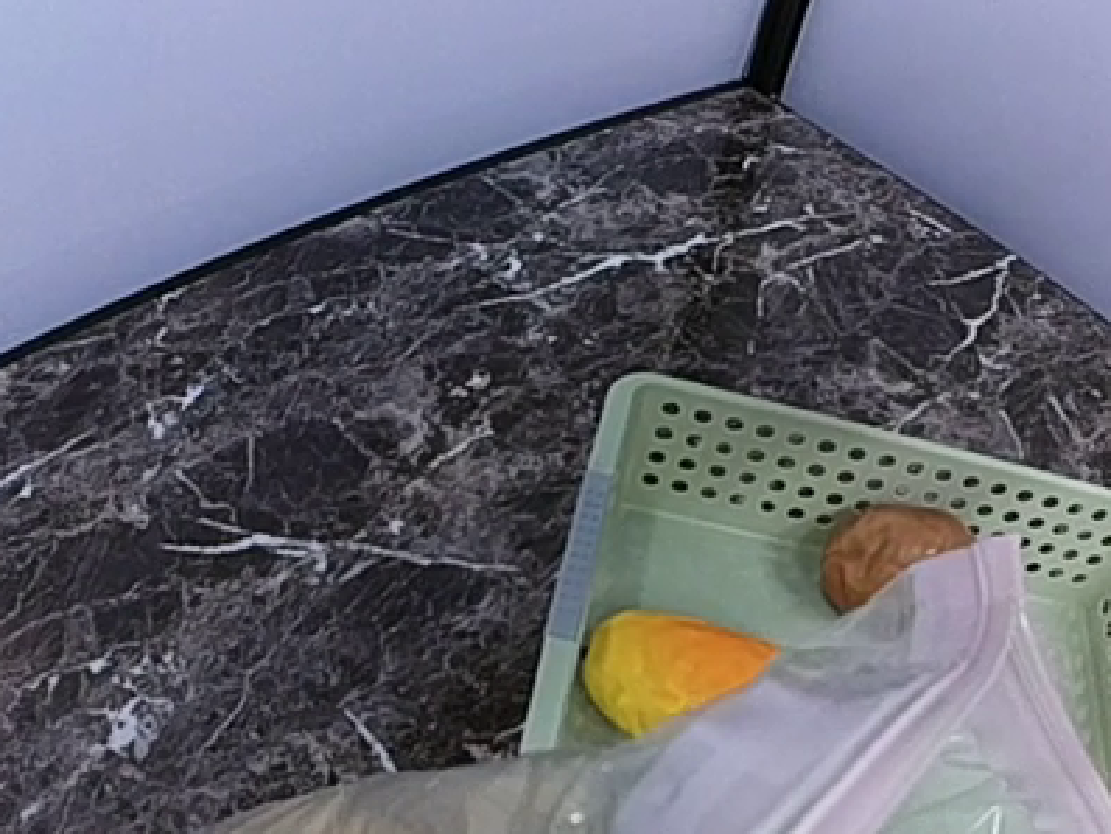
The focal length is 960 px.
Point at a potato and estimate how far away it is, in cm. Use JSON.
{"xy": [877, 538], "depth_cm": 42.6}
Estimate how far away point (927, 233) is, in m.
0.734
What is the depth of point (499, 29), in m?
0.636
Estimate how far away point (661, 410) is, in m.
0.437
